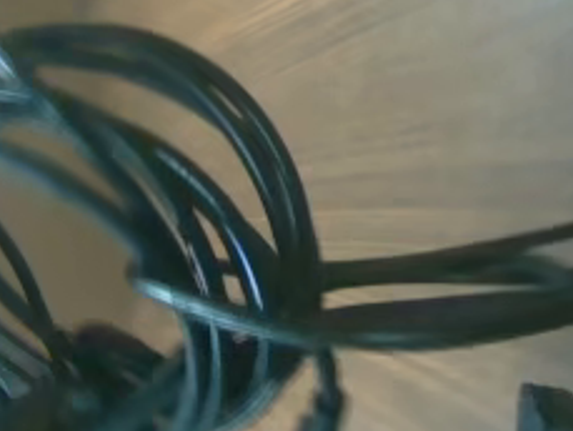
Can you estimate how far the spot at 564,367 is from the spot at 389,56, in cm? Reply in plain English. About 11.8 cm.
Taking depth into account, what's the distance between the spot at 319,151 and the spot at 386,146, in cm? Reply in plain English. Estimated: 6.3 cm.
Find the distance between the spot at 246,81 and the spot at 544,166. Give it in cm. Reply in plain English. Looks like 23.1 cm.
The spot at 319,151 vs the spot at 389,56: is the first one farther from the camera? Yes.
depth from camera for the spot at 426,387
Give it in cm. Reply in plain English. Close to 30.8 cm.
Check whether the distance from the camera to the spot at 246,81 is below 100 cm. Yes.
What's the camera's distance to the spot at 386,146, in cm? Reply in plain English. Maybe 29.5 cm.
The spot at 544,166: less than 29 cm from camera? Yes.
